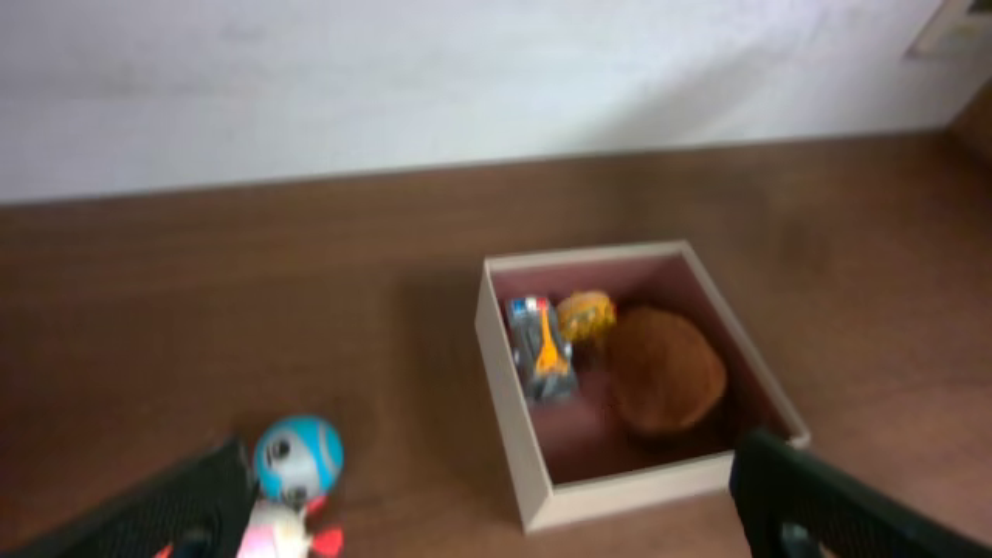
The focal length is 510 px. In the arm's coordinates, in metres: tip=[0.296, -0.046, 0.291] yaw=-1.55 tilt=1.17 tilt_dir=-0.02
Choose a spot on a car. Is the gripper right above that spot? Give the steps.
Car: pixel (543, 349)
Going straight down, the gripper lands: below the picture
Offset right in the picture ≈ 0.061 m
Offset up in the picture ≈ 0.178 m
Picture right, in the arm's axes = (cos(yaw), sin(yaw)) = (cos(-1.55), sin(-1.55)) = (0.021, -1.000)
Picture up, in the arm's axes = (-sin(yaw), cos(yaw)) = (1.000, 0.021)
Move = offset right × picture right + offset up × picture up = 0.061 × (0.021, -1.000) + 0.178 × (1.000, 0.021) = (0.179, -0.057) m
Goal = tip + move = (0.296, -0.046) + (0.179, -0.057) = (0.475, -0.103) m
Distance to move = √(0.179² + (-0.057)²) = 0.188 m
Lined up (within 0.02 m)? 0.188 ≥ 0.02, so no
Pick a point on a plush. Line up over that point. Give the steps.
Plush: pixel (662, 358)
Going straight down, the gripper lands: below the picture
Offset right in the picture ≈ 0.155 m
Offset up in the picture ≈ 0.176 m
Picture right, in the arm's axes = (cos(yaw), sin(yaw)) = (cos(-1.55), sin(-1.55)) = (0.021, -1.000)
Picture up, in the arm's axes = (-sin(yaw), cos(yaw)) = (1.000, 0.021)
Move = offset right × picture right + offset up × picture up = 0.155 × (0.021, -1.000) + 0.176 × (1.000, 0.021) = (0.179, -0.151) m
Goal = tip + move = (0.296, -0.046) + (0.179, -0.151) = (0.475, -0.197) m
Distance to move = √(0.179² + (-0.151)²) = 0.234 m
Lined up before moving (within 0.02 m)? 0.234 ≥ 0.02, so no
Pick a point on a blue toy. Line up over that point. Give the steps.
Blue toy: pixel (298, 450)
Going straight down, the gripper lands: below the picture
Offset right in the picture ≈ -0.105 m
Offset up in the picture ≈ 0.095 m
Picture right, in the arm's axes = (cos(yaw), sin(yaw)) = (cos(-1.55), sin(-1.55)) = (0.021, -1.000)
Picture up, in the arm's axes = (-sin(yaw), cos(yaw)) = (1.000, 0.021)
Move = offset right × picture right + offset up × picture up = -0.105 × (0.021, -1.000) + 0.095 × (1.000, 0.021) = (0.093, 0.107) m
Goal = tip + move = (0.296, -0.046) + (0.093, 0.107) = (0.389, 0.061) m
Distance to move = √(0.093² + 0.107²) = 0.142 m
Lined up before moving (within 0.02 m)? 0.142 ≥ 0.02, so no
